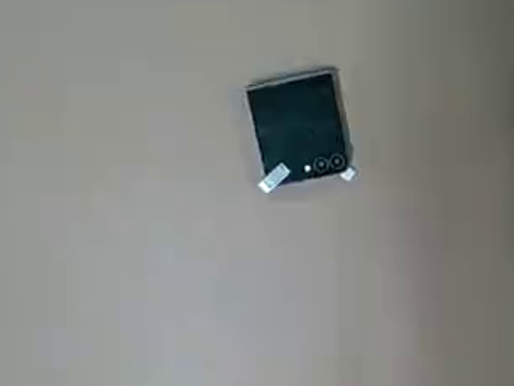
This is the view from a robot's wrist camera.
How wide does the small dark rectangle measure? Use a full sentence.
From the image, the width of the small dark rectangle is estimated at 7.2 cm.

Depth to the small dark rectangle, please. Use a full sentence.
The small dark rectangle is at a depth of 53.8 cm.

